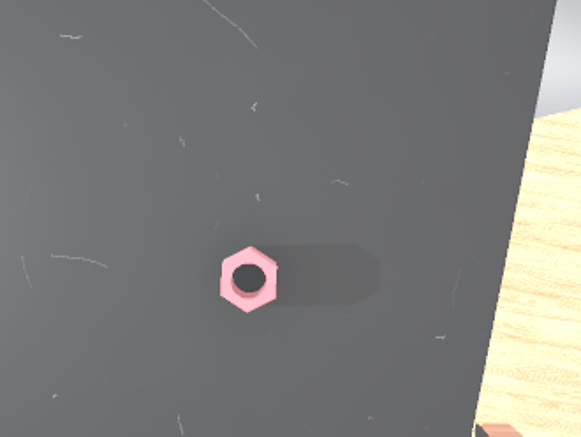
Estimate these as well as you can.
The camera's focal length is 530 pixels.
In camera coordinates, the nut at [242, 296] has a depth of twenty-five centimetres.
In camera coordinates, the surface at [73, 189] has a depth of twenty-five centimetres.
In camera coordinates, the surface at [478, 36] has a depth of twenty-six centimetres.
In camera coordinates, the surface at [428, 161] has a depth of twenty-six centimetres.
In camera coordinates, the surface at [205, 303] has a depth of twenty-six centimetres.
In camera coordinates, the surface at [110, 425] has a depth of twenty-six centimetres.
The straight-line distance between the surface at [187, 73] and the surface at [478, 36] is fourteen centimetres.
